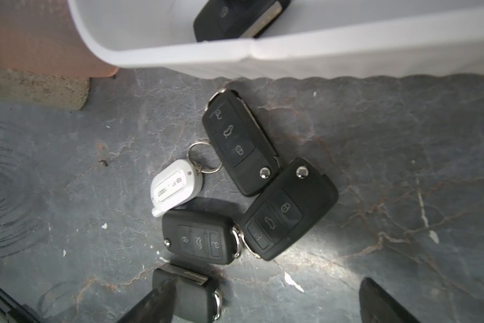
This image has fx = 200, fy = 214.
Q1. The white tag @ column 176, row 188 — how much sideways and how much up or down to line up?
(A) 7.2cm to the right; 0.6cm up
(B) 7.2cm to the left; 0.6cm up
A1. (B) 7.2cm to the left; 0.6cm up

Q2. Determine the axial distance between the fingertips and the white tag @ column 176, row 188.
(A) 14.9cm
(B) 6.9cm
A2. (B) 6.9cm

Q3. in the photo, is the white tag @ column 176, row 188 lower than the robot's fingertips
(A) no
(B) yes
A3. (A) no

